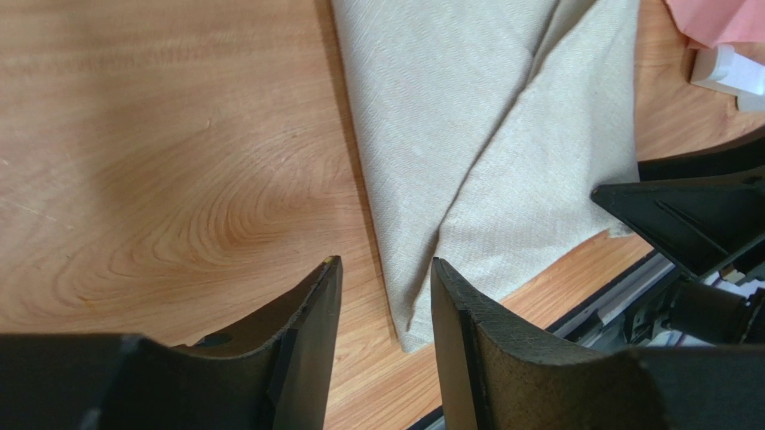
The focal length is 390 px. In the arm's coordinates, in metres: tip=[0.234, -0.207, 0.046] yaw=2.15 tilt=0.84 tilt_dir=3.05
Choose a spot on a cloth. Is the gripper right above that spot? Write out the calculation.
Cloth: pixel (490, 79)
Where the gripper would land: (337, 240)
Gap right in the picture ~ 0.090 m
Gap up in the picture ~ 0.076 m
Picture right, in the arm's axes = (cos(yaw), sin(yaw)) = (cos(2.15), sin(2.15)) = (-0.547, 0.837)
Picture up, in the arm's axes = (-sin(yaw), cos(yaw)) = (-0.837, -0.547)
Move = gap right * picture right + gap up * picture up = 0.090 * (-0.547, 0.837) + 0.076 * (-0.837, -0.547) = (-0.113, 0.034) m
Goal = tip + move = (0.234, -0.207) + (-0.113, 0.034) = (0.121, -0.173) m
Length of the move = sqrt((-0.113)**2 + 0.034**2) = 0.118 m
Lined up (within 0.02 m)? 0.118 >= 0.02, so no
